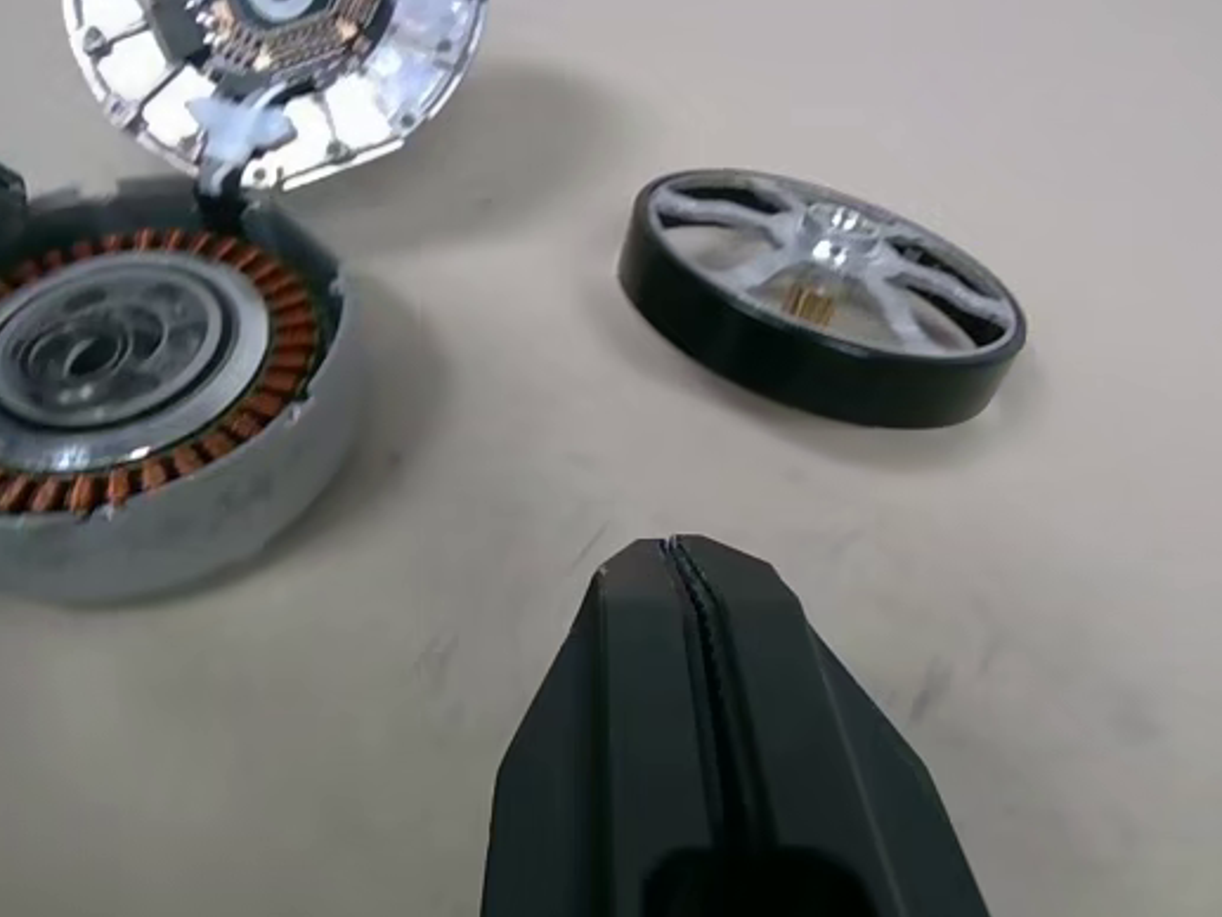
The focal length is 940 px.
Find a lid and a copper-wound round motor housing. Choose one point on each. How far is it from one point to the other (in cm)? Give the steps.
Lid: at (270, 38), depth ≈ 19.9 cm
Copper-wound round motor housing: at (48, 488), depth ≈ 15.5 cm
Difference in the image plane ≈ 9.8 cm
Depth difference = 19.9 - 15.5 = 4.4 cm
Straight-line distance = sqrt(difference in the image plane^2 + depth difference^2) = sqrt(9.8^2 + 4.4^2) = 10.7 cm
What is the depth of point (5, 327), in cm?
17.6
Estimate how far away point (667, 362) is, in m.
0.207
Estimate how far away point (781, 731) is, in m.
0.066
